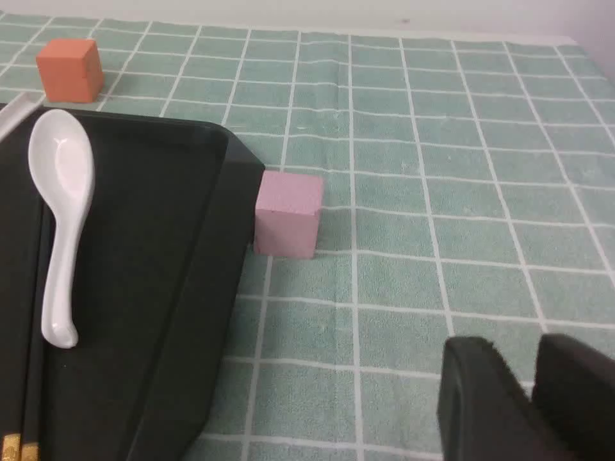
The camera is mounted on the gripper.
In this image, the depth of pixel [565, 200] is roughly 15.2 inches.
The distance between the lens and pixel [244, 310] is 11.6 inches.
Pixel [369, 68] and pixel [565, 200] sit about 8.2 inches from each other.
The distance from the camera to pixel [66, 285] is 10.8 inches.
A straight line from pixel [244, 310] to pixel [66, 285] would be 3.5 inches long.
